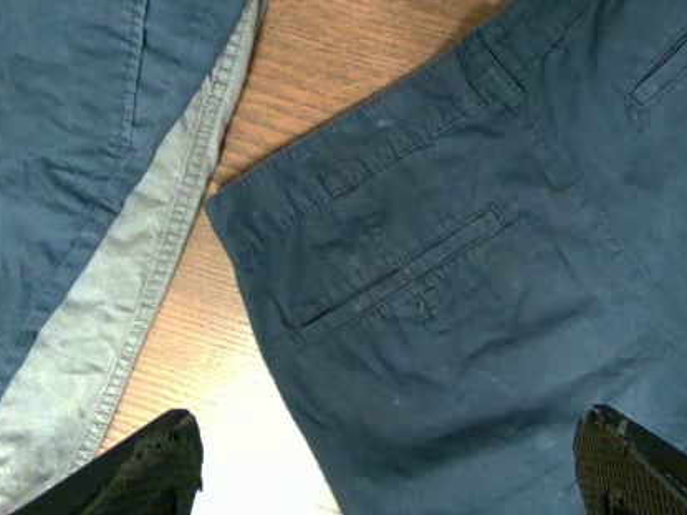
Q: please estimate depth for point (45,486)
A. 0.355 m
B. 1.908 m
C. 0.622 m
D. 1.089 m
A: A
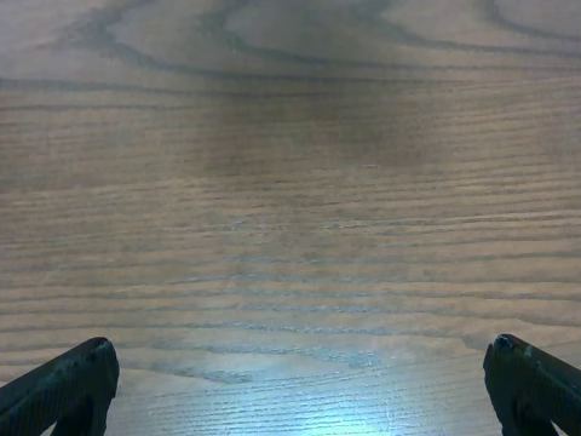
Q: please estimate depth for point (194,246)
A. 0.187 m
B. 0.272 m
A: B
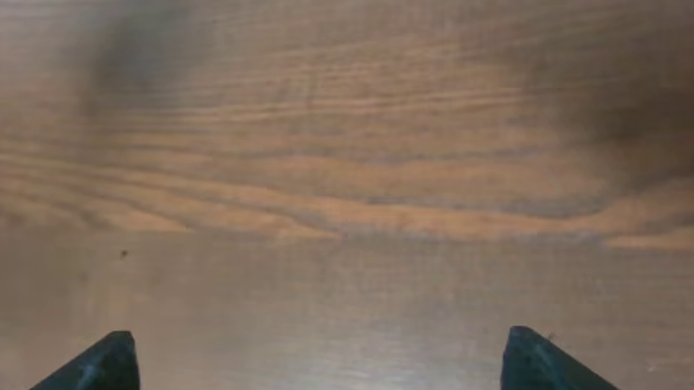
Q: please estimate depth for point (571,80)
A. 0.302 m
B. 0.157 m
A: A
